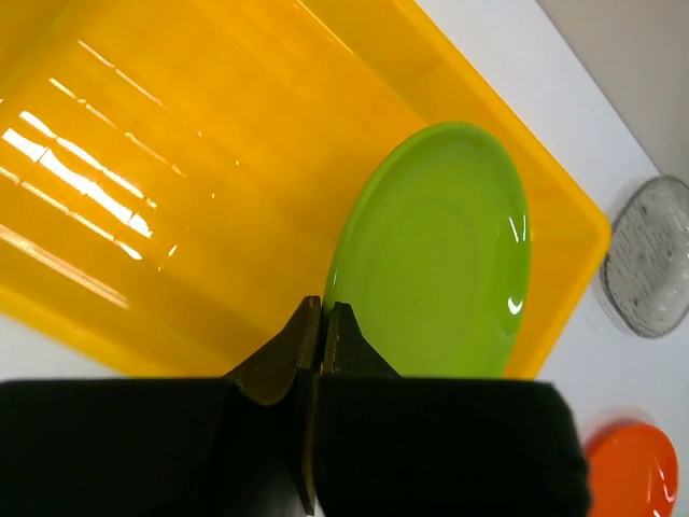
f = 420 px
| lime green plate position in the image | <441, 253> |
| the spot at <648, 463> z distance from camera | 43.6 centimetres |
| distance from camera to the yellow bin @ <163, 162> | 24.5 centimetres |
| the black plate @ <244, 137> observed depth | not in the image |
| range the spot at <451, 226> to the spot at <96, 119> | 20.0 centimetres |
